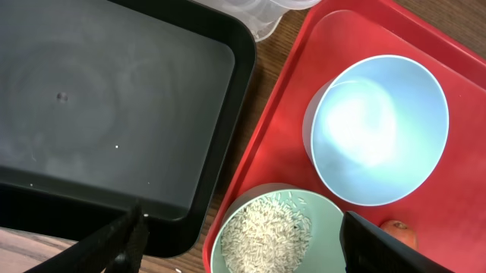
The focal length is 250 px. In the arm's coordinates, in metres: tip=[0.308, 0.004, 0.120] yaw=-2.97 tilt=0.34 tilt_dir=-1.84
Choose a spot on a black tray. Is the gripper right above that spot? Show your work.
Black tray: pixel (124, 80)
Where the gripper would land: (224, 163)
Error right in the image ≈ -0.079 m
Error up in the image ≈ 0.062 m
Image right, in the arm's axes = (cos(yaw), sin(yaw)) = (cos(-2.97), sin(-2.97)) = (-0.985, -0.171)
Image up, in the arm's axes = (-sin(yaw), cos(yaw)) = (0.171, -0.985)
Move = error right · image right + error up · image up = -0.079 · (-0.985, -0.171) + 0.062 · (0.171, -0.985) = (0.088, -0.048) m
Goal = tip + move = (0.308, 0.004) + (0.088, -0.048) = (0.396, -0.044) m
Length of the move = √(0.088² + (-0.048)²) = 0.100 m
Lined up (within 0.02 m)? 0.100 ≥ 0.02, so no
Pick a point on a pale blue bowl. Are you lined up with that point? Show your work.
Pale blue bowl: pixel (377, 117)
Where the gripper would land: (224, 163)
Error right in the image ≈ 0.153 m
Error up in the image ≈ 0.031 m
Image right, in the arm's axes = (cos(yaw), sin(yaw)) = (cos(-2.97), sin(-2.97)) = (-0.985, -0.171)
Image up, in the arm's axes = (-sin(yaw), cos(yaw)) = (0.171, -0.985)
Move = error right · image right + error up · image up = 0.153 · (-0.985, -0.171) + 0.031 · (0.171, -0.985) = (-0.145, -0.057) m
Goal = tip + move = (0.308, 0.004) + (-0.145, -0.057) = (0.163, -0.053) m
Length of the move = √((-0.145)² + (-0.057)²) = 0.156 m
Lined up (within 0.02 m)? 0.156 ≥ 0.02, so no
